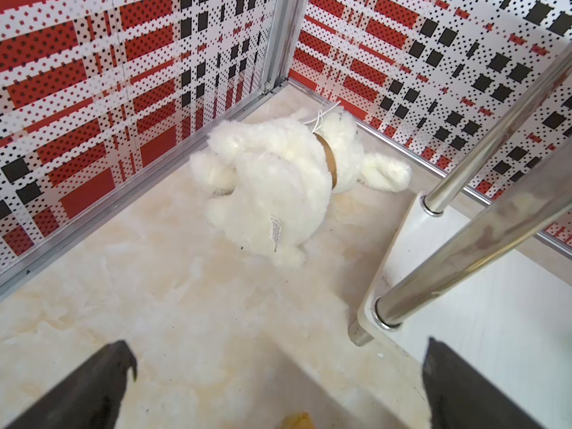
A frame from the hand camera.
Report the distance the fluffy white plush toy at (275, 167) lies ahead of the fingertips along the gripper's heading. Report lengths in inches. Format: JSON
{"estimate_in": 8.3}
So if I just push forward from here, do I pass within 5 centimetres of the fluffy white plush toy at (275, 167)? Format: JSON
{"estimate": true}
